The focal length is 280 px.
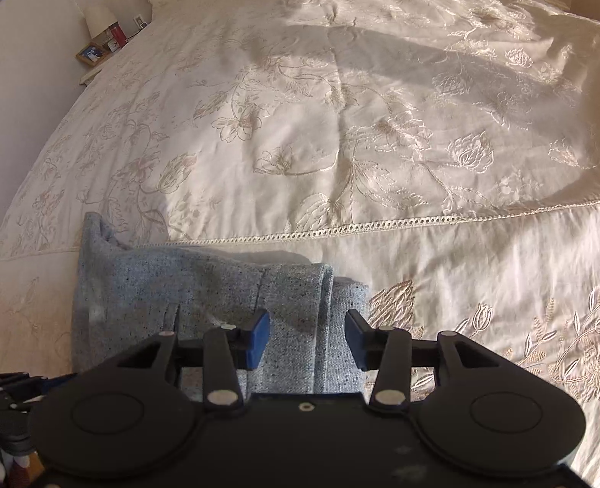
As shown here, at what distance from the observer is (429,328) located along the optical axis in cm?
17.4

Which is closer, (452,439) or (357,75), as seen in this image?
(452,439)

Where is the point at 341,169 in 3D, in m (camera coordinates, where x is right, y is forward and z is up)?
(0.037, 0.248, 0.066)

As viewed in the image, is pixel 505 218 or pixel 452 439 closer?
pixel 452 439

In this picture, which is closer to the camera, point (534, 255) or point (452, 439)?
point (452, 439)

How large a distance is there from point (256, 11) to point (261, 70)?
42.1cm

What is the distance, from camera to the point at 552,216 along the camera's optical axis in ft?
0.574

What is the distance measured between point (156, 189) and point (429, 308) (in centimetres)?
30.5

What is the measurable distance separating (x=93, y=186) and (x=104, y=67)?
2.961ft

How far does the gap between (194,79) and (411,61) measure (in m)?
0.366

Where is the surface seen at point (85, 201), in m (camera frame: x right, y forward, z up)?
(-0.332, 0.345, 0.068)

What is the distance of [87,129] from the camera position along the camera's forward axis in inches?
19.64

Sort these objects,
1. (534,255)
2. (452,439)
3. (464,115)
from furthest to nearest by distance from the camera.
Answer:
(464,115) → (534,255) → (452,439)

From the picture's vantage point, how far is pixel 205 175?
0.290m

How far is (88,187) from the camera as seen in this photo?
1.181ft

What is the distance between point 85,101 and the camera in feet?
2.073

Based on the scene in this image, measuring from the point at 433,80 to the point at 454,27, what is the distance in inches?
8.90

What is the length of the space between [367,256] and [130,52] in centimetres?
116.6

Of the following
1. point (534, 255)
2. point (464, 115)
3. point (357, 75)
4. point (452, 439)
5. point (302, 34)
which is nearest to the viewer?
point (452, 439)

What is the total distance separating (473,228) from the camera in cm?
19.7

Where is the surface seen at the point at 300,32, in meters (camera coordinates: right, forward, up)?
(-0.002, 0.422, 0.391)

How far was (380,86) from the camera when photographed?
11.72 inches

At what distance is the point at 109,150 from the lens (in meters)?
0.396
